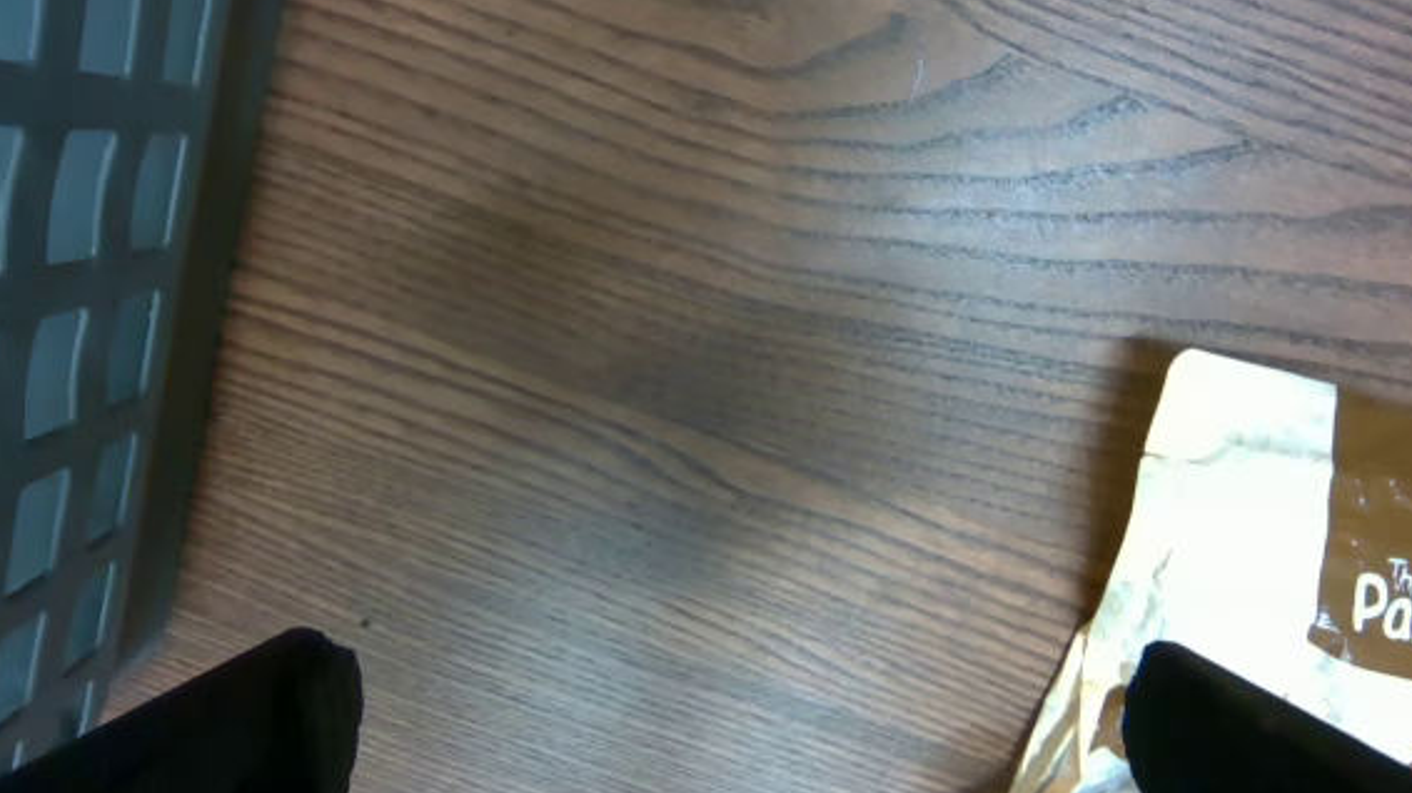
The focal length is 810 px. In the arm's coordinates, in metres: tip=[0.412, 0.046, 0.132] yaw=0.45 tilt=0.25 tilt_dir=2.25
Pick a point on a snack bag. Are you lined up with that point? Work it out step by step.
Snack bag: pixel (1320, 562)
Spot straight below the gripper: (760, 405)
Offset right in the image: about 0.152 m
Offset up in the image: about -0.037 m
Image right, in the arm's axes = (cos(yaw), sin(yaw)) = (cos(0.45), sin(0.45)) = (0.900, 0.435)
Image up, in the arm's axes = (-sin(yaw), cos(yaw)) = (-0.435, 0.900)
Move = offset right * image right + offset up * image up = 0.152 * (0.900, 0.435) + (-0.037) * (-0.435, 0.900) = (0.153, 0.033) m
Goal = tip + move = (0.412, 0.046) + (0.153, 0.033) = (0.565, 0.079) m
Distance to move = sqrt(0.153^2 + 0.033^2) = 0.157 m
Lined up (within 0.02 m)? 0.157 >= 0.02, so no
